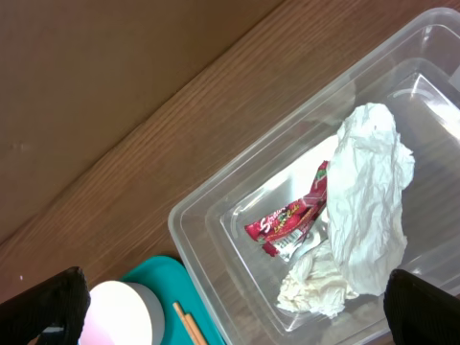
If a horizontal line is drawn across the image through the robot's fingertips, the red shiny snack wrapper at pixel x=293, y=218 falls above it.
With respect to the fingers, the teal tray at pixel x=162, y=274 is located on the left.
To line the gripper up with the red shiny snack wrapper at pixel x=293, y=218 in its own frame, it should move 6.1 cm to the right and 11.2 cm down.
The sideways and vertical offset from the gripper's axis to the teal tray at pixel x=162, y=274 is 10.2 cm to the left and 23.6 cm down.
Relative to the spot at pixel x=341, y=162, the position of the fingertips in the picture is lower.
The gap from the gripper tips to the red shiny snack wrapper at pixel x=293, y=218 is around 24.4 cm.
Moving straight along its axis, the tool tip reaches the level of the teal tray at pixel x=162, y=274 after 25.7 cm.
